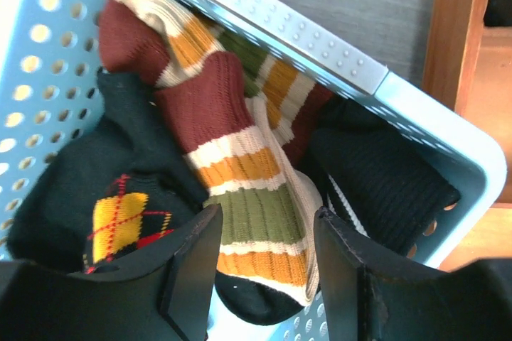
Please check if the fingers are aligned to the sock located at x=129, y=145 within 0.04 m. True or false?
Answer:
false
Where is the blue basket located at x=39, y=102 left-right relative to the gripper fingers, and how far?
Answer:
Probably 0.115 m to the left.
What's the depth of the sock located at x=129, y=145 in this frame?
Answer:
Roughly 0.188 m from the viewpoint.
